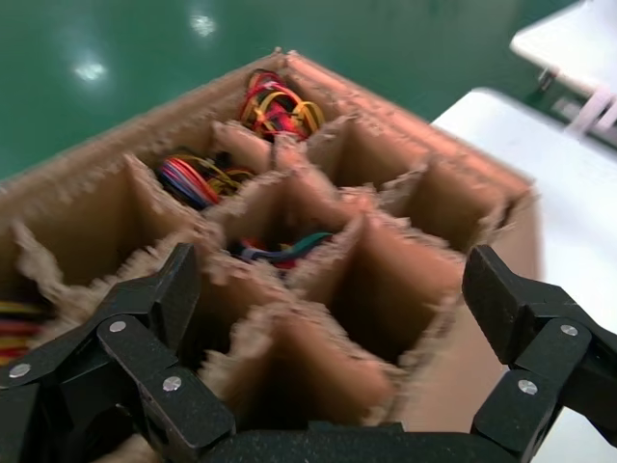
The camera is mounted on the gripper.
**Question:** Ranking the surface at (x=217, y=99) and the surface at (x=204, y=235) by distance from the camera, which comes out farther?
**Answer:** the surface at (x=217, y=99)

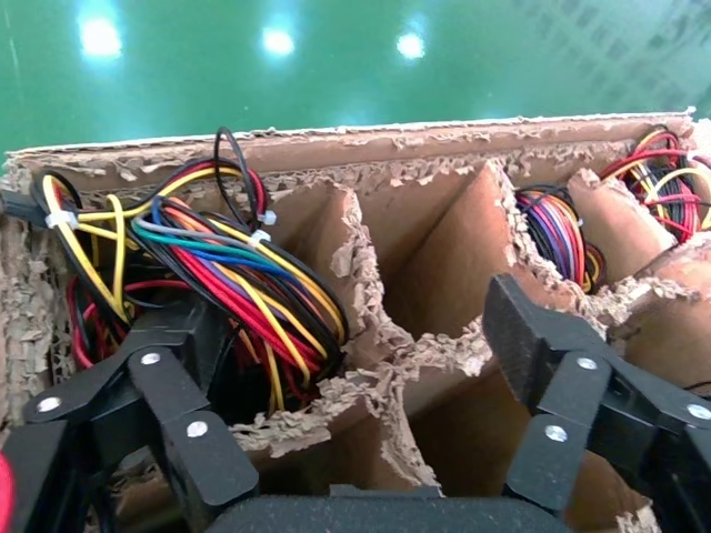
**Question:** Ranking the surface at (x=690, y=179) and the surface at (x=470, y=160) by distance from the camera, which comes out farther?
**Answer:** the surface at (x=690, y=179)

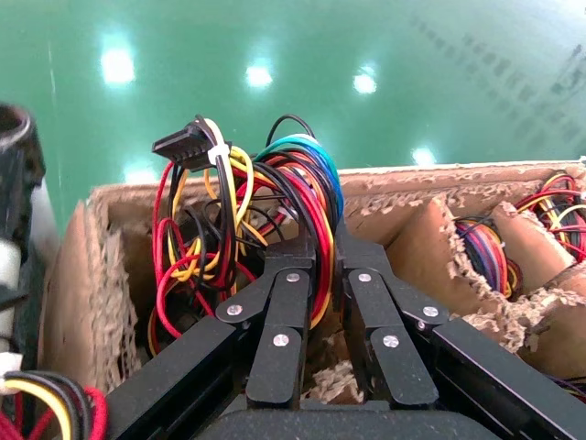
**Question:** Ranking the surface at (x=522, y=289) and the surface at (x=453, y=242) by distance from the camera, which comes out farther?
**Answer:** the surface at (x=522, y=289)

